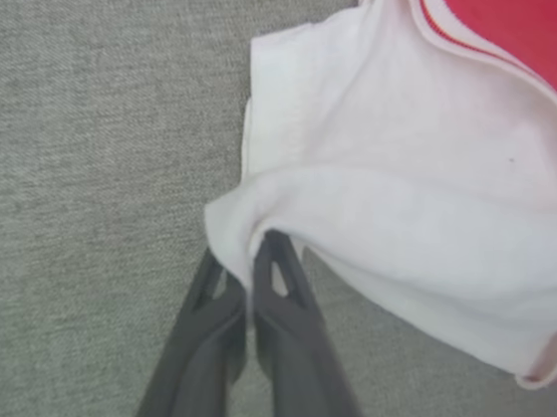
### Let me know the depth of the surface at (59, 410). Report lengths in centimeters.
Roughly 13.0 centimeters.

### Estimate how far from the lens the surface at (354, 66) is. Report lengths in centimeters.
Roughly 15.0 centimeters.

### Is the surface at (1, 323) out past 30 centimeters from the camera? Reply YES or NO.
NO.

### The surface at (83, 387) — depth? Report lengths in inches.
Roughly 5.2 inches.

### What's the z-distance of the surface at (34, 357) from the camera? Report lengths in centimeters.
Roughly 13.0 centimeters.

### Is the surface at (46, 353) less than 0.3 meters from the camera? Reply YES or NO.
YES.

